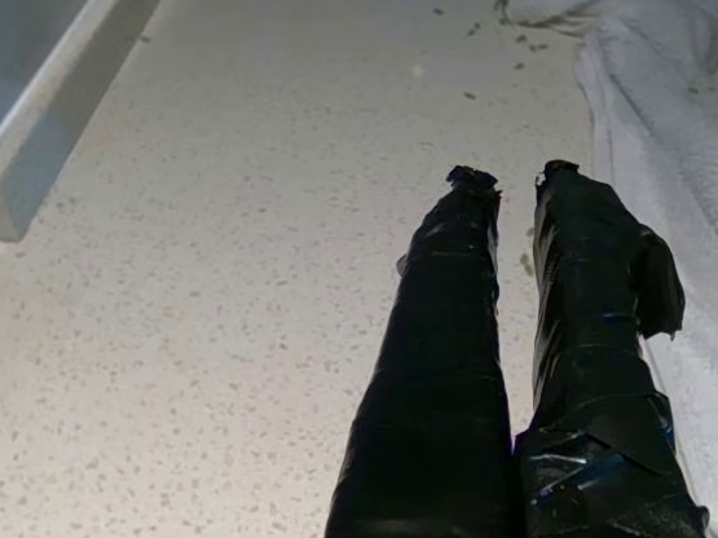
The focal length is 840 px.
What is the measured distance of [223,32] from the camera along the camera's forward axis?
2.002 feet

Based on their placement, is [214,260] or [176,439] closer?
[176,439]

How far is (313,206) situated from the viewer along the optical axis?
0.48 metres

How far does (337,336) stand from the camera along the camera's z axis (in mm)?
409

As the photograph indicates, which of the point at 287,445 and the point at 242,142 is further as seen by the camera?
the point at 242,142

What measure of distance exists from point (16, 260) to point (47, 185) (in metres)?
0.05

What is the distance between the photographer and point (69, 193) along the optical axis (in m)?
0.48

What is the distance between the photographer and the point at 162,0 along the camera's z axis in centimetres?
64.1

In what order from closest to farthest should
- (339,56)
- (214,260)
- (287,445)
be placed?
(287,445), (214,260), (339,56)

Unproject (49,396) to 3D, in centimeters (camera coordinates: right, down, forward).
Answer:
(-13.6, 5.7, 38.5)

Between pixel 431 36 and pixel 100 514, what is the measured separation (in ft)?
1.34

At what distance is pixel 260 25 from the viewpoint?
62.1cm

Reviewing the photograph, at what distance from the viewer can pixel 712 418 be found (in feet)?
1.21

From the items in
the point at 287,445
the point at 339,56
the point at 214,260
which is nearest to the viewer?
the point at 287,445

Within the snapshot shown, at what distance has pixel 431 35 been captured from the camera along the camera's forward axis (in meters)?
0.61

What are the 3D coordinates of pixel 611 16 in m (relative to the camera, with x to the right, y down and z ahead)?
(0.183, -0.182, 0.608)

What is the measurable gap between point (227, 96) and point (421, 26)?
161mm

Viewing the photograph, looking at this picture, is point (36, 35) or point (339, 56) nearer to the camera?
point (36, 35)

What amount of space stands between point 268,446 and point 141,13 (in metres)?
0.37

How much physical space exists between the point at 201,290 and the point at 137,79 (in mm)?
200

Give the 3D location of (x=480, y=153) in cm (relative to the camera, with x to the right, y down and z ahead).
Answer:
(7.4, -6.9, 51.3)

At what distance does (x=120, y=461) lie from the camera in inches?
14.24

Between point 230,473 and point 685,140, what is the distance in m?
0.33
